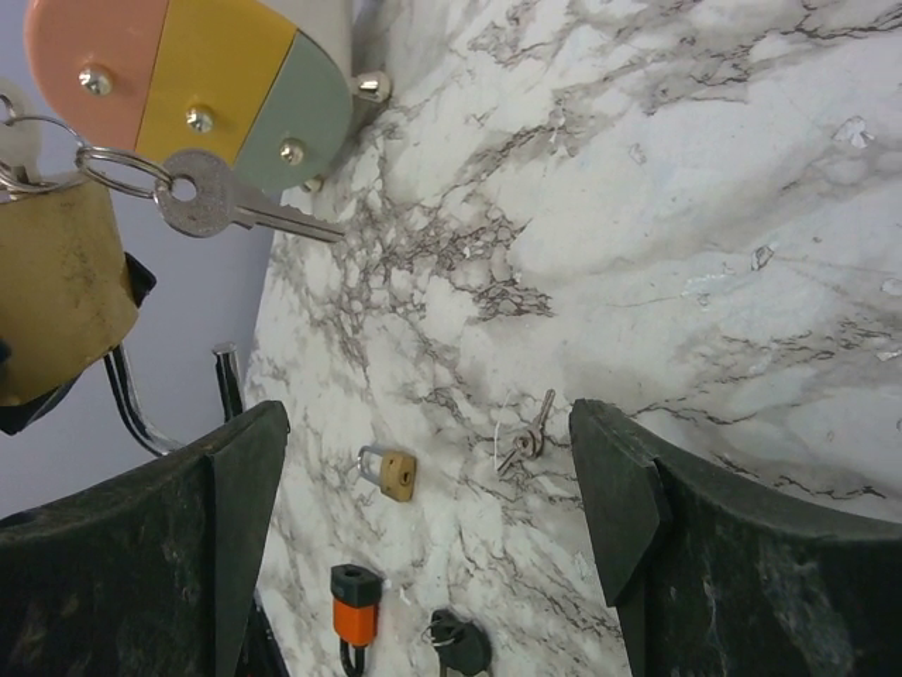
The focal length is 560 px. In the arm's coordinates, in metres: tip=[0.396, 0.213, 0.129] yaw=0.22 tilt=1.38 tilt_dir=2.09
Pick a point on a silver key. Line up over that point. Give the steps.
Silver key: pixel (223, 200)
Going straight down, the gripper lands at: (678, 443)
Error right in the picture: about 0.003 m
Error up in the picture: about 0.042 m
Picture right, in the arm's axes = (cos(yaw), sin(yaw)) = (cos(0.22), sin(0.22)) = (0.976, 0.218)
Picture up, in the arm's axes = (-sin(yaw), cos(yaw)) = (-0.218, 0.976)
Move = error right * picture right + error up * picture up = 0.003 * (0.976, 0.218) + 0.042 * (-0.218, 0.976) = (-0.006, 0.042) m
Goal = tip + move = (0.396, 0.213) + (-0.006, 0.042) = (0.390, 0.255) m
Length of the move = sqrt((-0.006)^2 + 0.042^2) = 0.042 m
Lined up already (within 0.02 m)? 0.042 >= 0.02, so no
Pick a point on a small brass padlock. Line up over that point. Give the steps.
Small brass padlock: pixel (396, 478)
Going straight down, the gripper lands at: (678, 443)
Error right in the picture: about -0.196 m
Error up in the picture: about 0.003 m
Picture right, in the arm's axes = (cos(yaw), sin(yaw)) = (cos(0.22), sin(0.22)) = (0.976, 0.218)
Picture up, in the arm's axes = (-sin(yaw), cos(yaw)) = (-0.218, 0.976)
Move = error right * picture right + error up * picture up = -0.196 * (0.976, 0.218) + 0.003 * (-0.218, 0.976) = (-0.192, -0.040) m
Goal = tip + move = (0.396, 0.213) + (-0.192, -0.040) = (0.204, 0.173) m
Length of the move = sqrt((-0.192)^2 + (-0.040)^2) = 0.196 m
Lined up already (within 0.02 m)? 0.196 >= 0.02, so no
